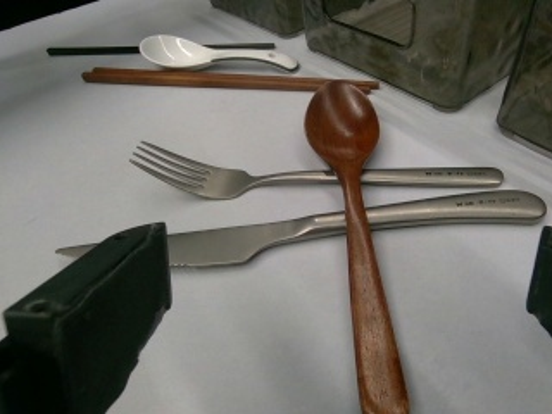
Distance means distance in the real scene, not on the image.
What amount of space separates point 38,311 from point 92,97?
0.306 meters

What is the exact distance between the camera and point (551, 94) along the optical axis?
16.5 centimetres

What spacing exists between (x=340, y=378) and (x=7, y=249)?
189 mm

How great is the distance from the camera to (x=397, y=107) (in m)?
0.231

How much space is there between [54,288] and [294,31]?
0.318m

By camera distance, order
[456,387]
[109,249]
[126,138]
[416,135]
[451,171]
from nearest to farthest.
[109,249]
[456,387]
[451,171]
[416,135]
[126,138]

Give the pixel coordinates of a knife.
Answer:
(307, 228)

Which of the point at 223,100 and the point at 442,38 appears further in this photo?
the point at 223,100

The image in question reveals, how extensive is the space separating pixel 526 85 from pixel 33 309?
210 mm

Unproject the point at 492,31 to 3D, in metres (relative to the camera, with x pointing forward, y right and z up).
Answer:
(0.194, 0.119, 0.096)

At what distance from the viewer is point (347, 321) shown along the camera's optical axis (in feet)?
0.472

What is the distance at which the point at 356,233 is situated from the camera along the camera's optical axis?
161 millimetres

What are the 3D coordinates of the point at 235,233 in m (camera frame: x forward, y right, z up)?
(0.182, -0.019, -0.013)

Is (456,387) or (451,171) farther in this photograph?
(451,171)

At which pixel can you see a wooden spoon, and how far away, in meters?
(351, 188), 0.176 meters

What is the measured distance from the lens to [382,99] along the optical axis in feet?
0.790

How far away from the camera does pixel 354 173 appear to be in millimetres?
182

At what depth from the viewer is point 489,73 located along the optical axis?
0.215m

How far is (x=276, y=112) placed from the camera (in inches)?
9.94

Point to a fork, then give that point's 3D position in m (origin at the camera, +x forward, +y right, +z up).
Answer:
(230, 180), at (0.211, -0.025, 0.015)
